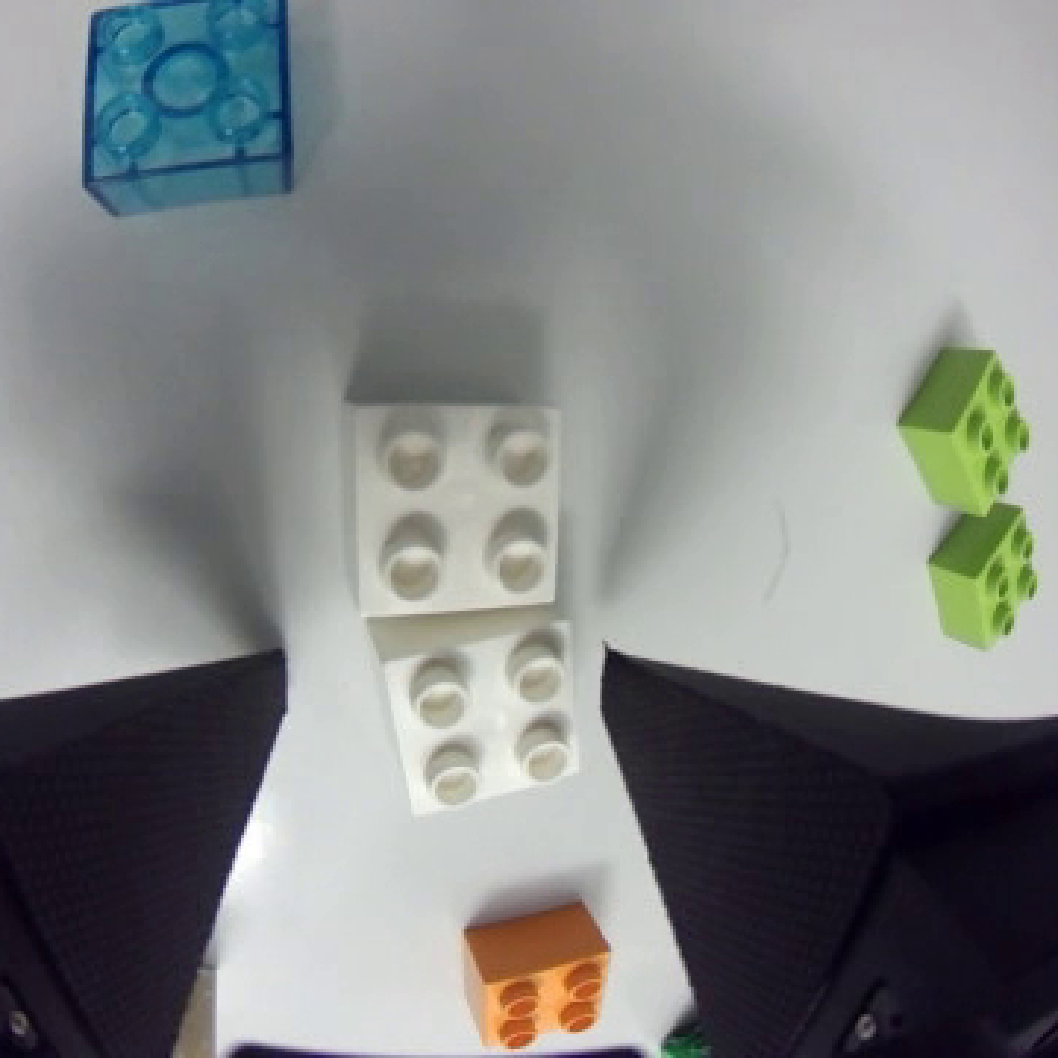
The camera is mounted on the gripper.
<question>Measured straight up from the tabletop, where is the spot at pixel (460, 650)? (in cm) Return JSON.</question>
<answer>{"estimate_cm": 1.9}</answer>
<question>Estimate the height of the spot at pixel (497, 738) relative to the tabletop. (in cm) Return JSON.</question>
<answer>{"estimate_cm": 2.0}</answer>
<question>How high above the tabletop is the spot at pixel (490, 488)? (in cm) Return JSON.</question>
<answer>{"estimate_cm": 2.0}</answer>
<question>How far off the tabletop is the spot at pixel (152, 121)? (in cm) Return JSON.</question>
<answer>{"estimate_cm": 1.9}</answer>
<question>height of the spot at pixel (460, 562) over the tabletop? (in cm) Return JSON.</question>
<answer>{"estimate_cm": 2.0}</answer>
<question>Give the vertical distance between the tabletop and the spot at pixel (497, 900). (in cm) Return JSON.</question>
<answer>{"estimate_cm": 0.0}</answer>
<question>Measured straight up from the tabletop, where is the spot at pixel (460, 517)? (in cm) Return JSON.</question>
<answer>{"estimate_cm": 2.0}</answer>
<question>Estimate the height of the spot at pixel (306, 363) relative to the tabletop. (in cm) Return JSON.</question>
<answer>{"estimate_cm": 0.0}</answer>
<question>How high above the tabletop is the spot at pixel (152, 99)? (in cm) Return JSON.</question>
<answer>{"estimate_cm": 1.9}</answer>
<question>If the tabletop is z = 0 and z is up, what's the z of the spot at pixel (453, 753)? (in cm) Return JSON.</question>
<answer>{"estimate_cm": 2.0}</answer>
